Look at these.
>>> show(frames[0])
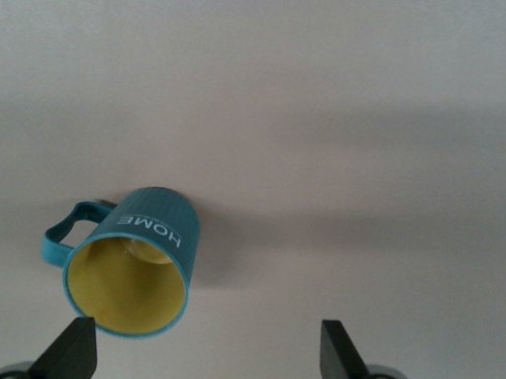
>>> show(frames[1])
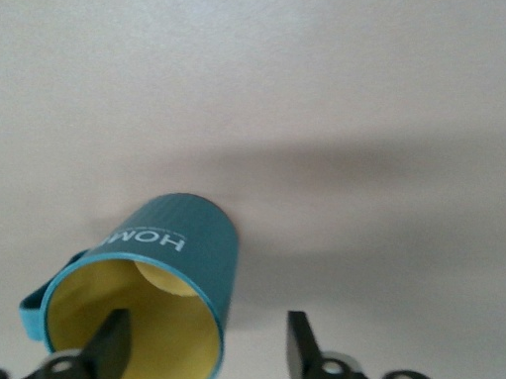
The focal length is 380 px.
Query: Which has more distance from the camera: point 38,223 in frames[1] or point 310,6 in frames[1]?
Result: point 38,223 in frames[1]
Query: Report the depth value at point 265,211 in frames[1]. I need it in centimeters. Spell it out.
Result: twenty-four centimetres
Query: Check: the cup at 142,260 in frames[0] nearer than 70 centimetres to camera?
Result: yep
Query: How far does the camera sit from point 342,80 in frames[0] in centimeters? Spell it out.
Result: twenty-nine centimetres
